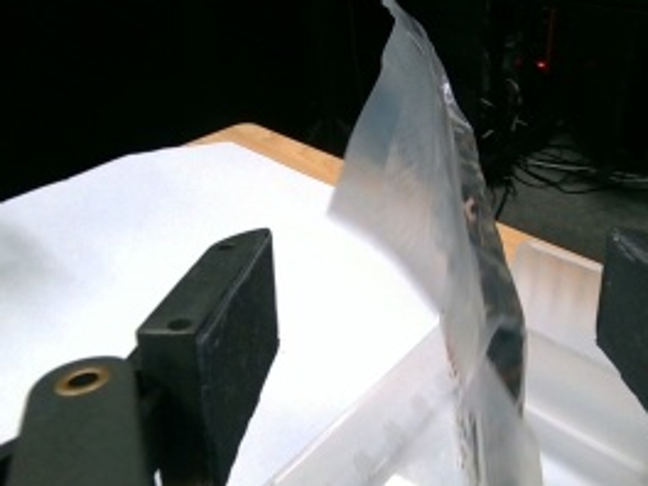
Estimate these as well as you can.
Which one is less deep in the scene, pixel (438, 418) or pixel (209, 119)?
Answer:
pixel (438, 418)
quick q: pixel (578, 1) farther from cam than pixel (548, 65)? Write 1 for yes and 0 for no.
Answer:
0
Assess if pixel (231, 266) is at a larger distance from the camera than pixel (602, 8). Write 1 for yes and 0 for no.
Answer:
0
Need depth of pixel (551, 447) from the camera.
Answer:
about 29.8 cm
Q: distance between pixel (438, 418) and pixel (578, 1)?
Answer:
about 92.7 cm
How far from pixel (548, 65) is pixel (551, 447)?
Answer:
about 189.5 cm
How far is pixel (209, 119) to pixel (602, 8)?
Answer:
about 107.2 cm
